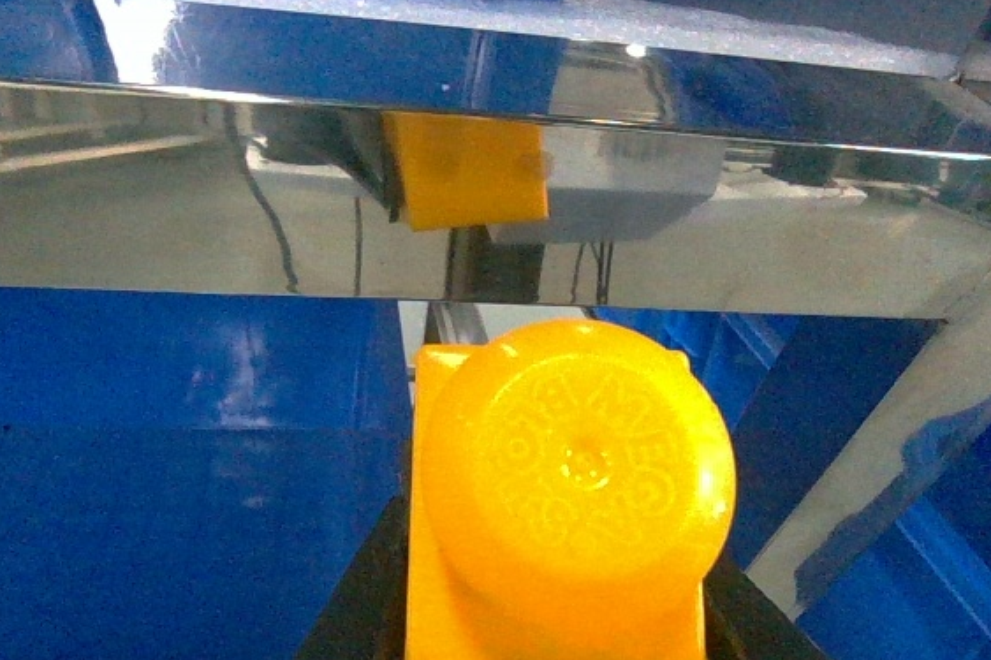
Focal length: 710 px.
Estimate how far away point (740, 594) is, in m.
0.070
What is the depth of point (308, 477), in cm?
57.6
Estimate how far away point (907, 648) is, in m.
0.393
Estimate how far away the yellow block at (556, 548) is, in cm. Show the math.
Physical size ≈ 2.9 cm
Endpoints: (411, 542), (715, 556)
Size in the image = √((715 - 411)² + (556 - 542)²) = 304 px
Depth = focal length · physical size / size in the image = 710 · 2.9 / 304 = 6.8 cm
